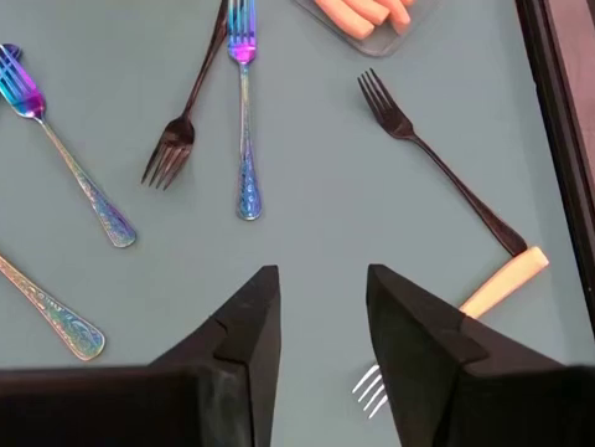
What is the depth value of the surface at (x=581, y=325) (cm)? Roughly is fine. Use a full sentence. Answer: The z-distance from the camera to the surface at (x=581, y=325) is 34 centimeters.
Give the depth of the surface at (x=11, y=111) relative to the camera. Use cm. Roughly is fine. Use a full sentence. Answer: The surface at (x=11, y=111) has a depth from the camera of 30 centimeters.
How far apart, point to point, are the surface at (x=36, y=211) and the surface at (x=232, y=211) (cm)? Roughly is fine. Use a full sentence. Answer: The surface at (x=36, y=211) and the surface at (x=232, y=211) are 14 centimeters apart.
Is the surface at (x=232, y=211) nearer than 71 centimeters to the camera or not? Yes or no? Answer: Yes
What is the depth value of the surface at (x=202, y=58) (cm)? Roughly is fine. Use a full sentence. Answer: Measured from the camera, the surface at (x=202, y=58) is 34 centimeters away.
From the camera, how far is the surface at (x=36, y=211) (cm)? Roughly is fine. Use a full sentence. Answer: The camera is separated from the surface at (x=36, y=211) by 28 centimeters.
how far away is the surface at (x=418, y=210) from the camera in this shot
Use cm. Roughly is fine. Use a full sentence. Answer: Looking through the camera, the surface at (x=418, y=210) is about 34 centimeters away.
